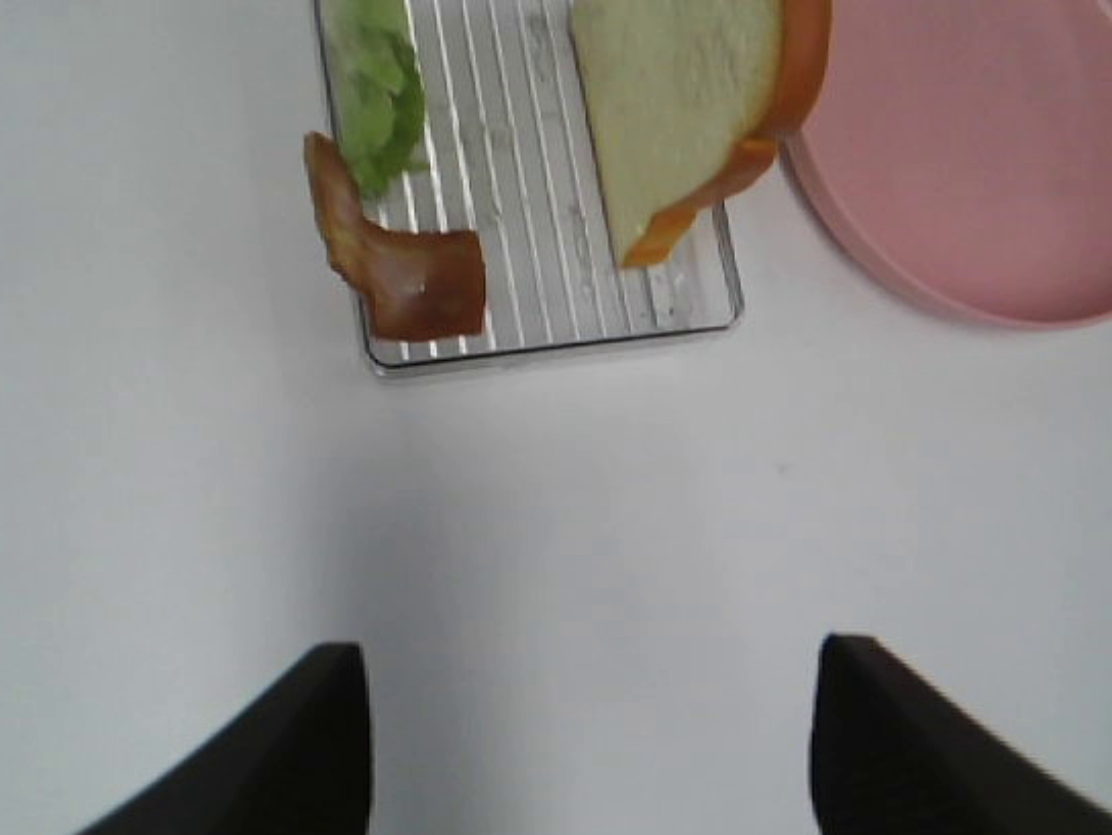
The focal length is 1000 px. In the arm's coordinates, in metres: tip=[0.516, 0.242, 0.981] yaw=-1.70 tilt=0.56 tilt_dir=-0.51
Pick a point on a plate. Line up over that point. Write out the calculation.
Plate: pixel (1015, 158)
Where the gripper would land: (415, 635)
Error right in the picture ≈ 0.253 m
Error up in the picture ≈ 0.207 m
Picture right, in the arm's axes = (cos(yaw), sin(yaw)) = (cos(-1.70), sin(-1.70)) = (-0.129, -0.992)
Picture up, in the arm's axes = (-sin(yaw), cos(yaw)) = (0.992, -0.129)
Move = error right · picture right + error up · picture up = 0.253 · (-0.129, -0.992) + 0.207 · (0.992, -0.129) = (0.173, -0.278) m
Target = tip + move = (0.516, 0.242) + (0.173, -0.278) = (0.689, -0.036) m
Length of the move = √(0.173² + (-0.278)²) = 0.327 m
Lined up already (within 0.02 m)? 0.327 ≥ 0.02, so no
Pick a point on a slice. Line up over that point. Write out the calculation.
Slice: pixel (694, 82)
Where the gripper would land: (415, 635)
Error right in the picture ≈ 0.077 m
Error up in the picture ≈ 0.177 m
Picture right, in the arm's axes = (cos(yaw), sin(yaw)) = (cos(-1.70), sin(-1.70)) = (-0.129, -0.992)
Picture up, in the arm's axes = (-sin(yaw), cos(yaw)) = (0.992, -0.129)
Move = error right · picture right + error up · picture up = 0.077 · (-0.129, -0.992) + 0.177 · (0.992, -0.129) = (0.166, -0.099) m
Target = tip + move = (0.516, 0.242) + (0.166, -0.099) = (0.682, 0.143) m
Length of the move = √(0.166² + (-0.099)²) = 0.193 m
Lined up already (within 0.02 m)? 0.193 ≥ 0.02, so no
